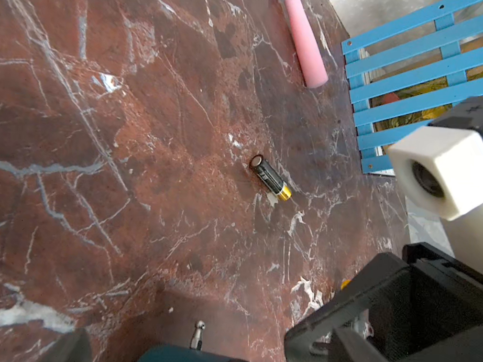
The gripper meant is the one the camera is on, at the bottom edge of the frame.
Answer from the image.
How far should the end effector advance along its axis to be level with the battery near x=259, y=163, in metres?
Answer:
0.172m
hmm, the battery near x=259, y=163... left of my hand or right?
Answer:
Right
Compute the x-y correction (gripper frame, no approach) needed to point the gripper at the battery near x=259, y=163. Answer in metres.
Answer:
Right by 0.042m and down by 0.029m
